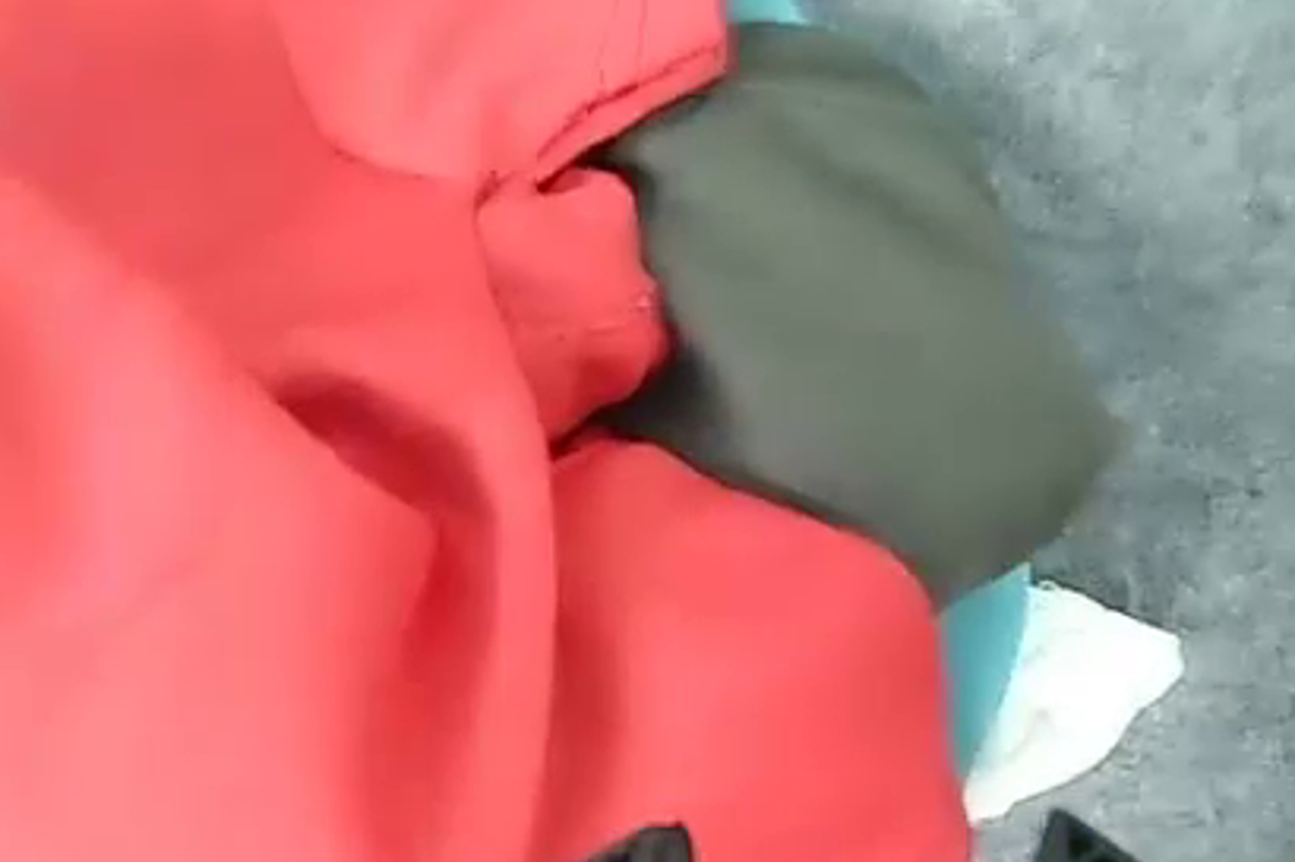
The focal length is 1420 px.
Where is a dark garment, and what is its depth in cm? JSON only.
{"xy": [870, 374], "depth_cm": 17.8}
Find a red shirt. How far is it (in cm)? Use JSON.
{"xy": [238, 633], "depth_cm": 13.4}
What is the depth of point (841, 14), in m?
0.245
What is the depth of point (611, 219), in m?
0.187
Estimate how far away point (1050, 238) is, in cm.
24.7
